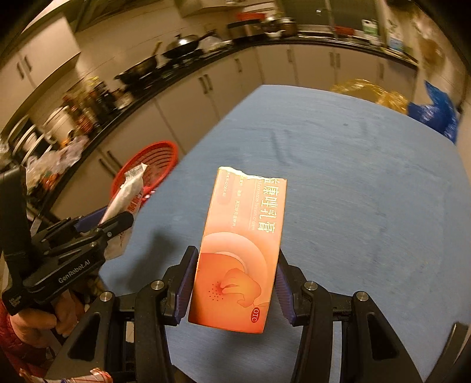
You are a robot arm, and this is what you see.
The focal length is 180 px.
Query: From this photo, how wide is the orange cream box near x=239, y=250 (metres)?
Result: Looks like 0.044 metres.
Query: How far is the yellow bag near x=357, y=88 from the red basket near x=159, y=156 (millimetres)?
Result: My estimate is 1028 millimetres.
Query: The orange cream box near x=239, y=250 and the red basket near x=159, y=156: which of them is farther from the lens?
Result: I think the red basket.
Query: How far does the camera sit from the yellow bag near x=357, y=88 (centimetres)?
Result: Roughly 65.2 centimetres.
